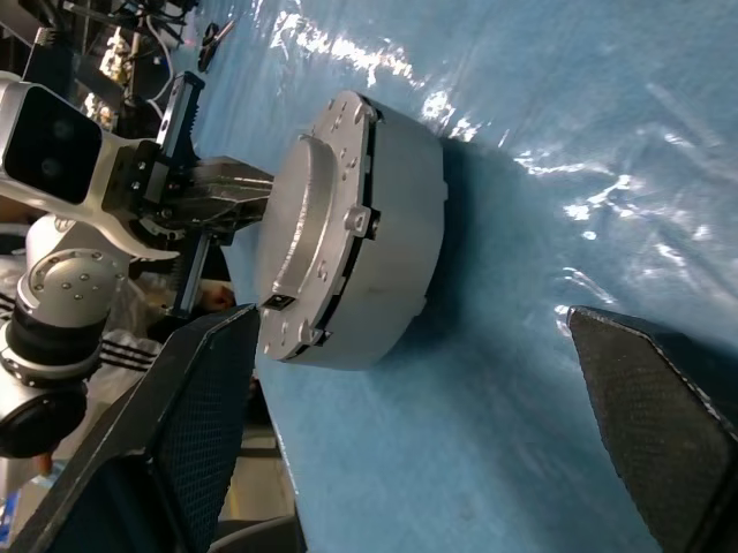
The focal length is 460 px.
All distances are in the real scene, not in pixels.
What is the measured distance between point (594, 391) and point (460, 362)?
4.6 centimetres

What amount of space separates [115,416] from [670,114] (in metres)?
0.112

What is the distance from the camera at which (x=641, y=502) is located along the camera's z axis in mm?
75

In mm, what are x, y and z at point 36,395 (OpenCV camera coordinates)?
(-234, 81, 318)

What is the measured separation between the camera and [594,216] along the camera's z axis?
0.104 m

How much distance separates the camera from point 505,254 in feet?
0.397

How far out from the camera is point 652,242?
0.091 meters

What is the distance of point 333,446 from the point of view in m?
0.180

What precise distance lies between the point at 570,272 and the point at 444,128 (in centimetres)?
7.1

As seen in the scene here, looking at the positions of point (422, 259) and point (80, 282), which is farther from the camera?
point (80, 282)

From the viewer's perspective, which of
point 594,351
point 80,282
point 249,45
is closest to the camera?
point 594,351

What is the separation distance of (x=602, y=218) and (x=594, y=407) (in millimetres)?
42

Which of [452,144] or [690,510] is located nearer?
[690,510]

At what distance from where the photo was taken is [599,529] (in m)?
0.091

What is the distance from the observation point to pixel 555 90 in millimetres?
114

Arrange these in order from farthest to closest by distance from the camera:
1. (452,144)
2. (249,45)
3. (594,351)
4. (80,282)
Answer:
(249,45)
(80,282)
(452,144)
(594,351)

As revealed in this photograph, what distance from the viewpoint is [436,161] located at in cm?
12.9

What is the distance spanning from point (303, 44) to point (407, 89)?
14.8cm

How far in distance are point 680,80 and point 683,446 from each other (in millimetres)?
70

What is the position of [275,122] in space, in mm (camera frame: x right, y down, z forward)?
(-65, -110, 319)

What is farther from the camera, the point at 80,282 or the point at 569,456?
the point at 80,282

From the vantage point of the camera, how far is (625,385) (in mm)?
79

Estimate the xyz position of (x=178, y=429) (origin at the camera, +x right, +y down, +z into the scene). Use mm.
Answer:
(-27, 21, 64)
